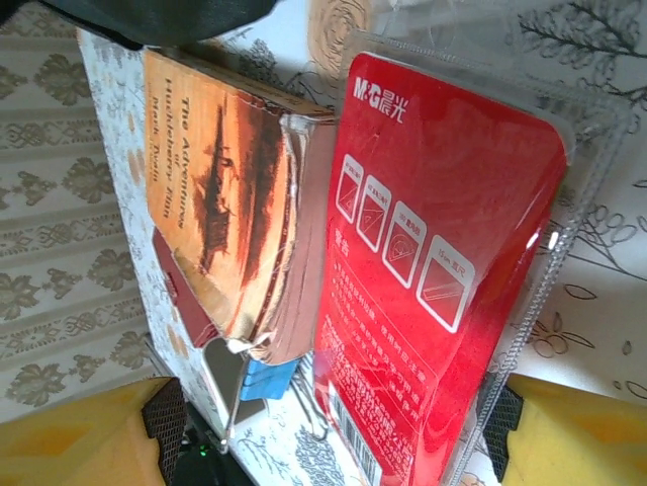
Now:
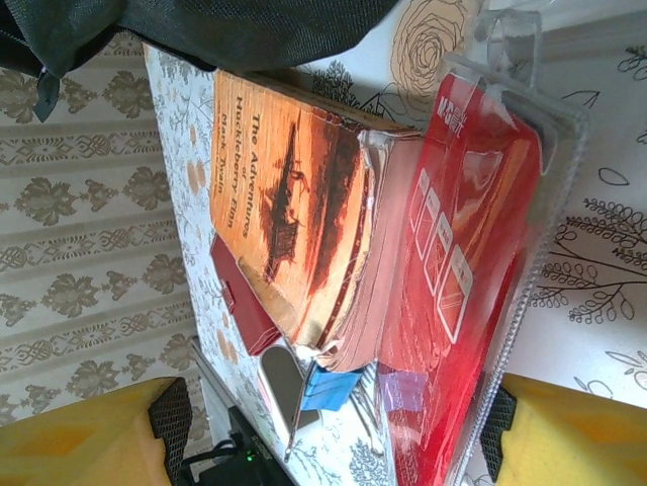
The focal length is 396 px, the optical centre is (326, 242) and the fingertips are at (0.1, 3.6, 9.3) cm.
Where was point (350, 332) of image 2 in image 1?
[282, 324]
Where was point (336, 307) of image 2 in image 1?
[266, 298]
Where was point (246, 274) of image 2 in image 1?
[181, 267]
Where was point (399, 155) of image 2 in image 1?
[319, 140]
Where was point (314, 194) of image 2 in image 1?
[243, 182]
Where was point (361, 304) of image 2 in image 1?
[291, 295]
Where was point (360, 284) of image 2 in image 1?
[289, 274]
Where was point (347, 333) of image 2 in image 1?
[279, 325]
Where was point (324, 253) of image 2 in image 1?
[254, 243]
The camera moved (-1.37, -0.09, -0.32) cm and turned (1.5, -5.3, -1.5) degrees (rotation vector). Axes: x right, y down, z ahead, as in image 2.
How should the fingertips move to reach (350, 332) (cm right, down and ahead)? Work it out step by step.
Same point in image 1: (282, 324)
Lens distortion: small
Corrected for the turn = (282, 324) rotated by (-1.5, 5.3, 1.5) degrees = (316, 334)
Shift in x = 316 − 350 = -34 px
Pixels from centre = 316 − 326 = -10 px
Depth = (focal length × move right − pixels from centre × move ahead) ÷ shift = (396 × (-1.37) − (-10) × (-0.32)) ÷ (-34) = (-542.52 − 3.2) ÷ (-34) = -545.72 ÷ (-34) = 16.1 cm
Right of the camera = (x − centre x) × depth ÷ focal length = (350 − 326) × 16.1 ÷ 396 = 1.0 cm
Down from the camera = (y − centre y) × depth ÷ focal length = (332 − 242) × 16.1 ÷ 396 = 3.7 cm
Offset = (right, down, depth) − fingertips = (1.0, 3.7, 16.1) − (0.1, 3.6, 9.3) = (0.9, 0.1, 6.8) cm
Is that point where the fingertips would close? no
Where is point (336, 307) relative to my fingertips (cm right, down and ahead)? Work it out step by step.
Same point in image 1: (266, 298)
Lens distortion: small
Corrected for the turn = (266, 298) rotated by (-1.5, 5.3, 1.5) degrees = (301, 307)
Shift in x = 301 − 336 = -35 px
Pixels from centre = 301 − 326 = -25 px
Depth = (focal length × move right − pixels from centre × move ahead) ÷ shift = (396 × (-1.37) − (-25) × (-0.32)) ÷ (-35) = (-542.52 − 8) ÷ (-35) = -550.52 ÷ (-35) = 15.7 cm
Right of the camera = (x − centre x) × depth ÷ focal length = (336 − 326) × 15.7 ÷ 396 = 0.4 cm
Down from the camera = (y − centre y) × depth ÷ focal length = (307 − 242) × 15.7 ÷ 396 = 2.6 cm
Offset = (right, down, depth) − fingertips = (0.4, 2.6, 15.7) − (0.1, 3.6, 9.3) = (0.3, -1.0, 6.4) cm
Is that point where the fingertips would close? no
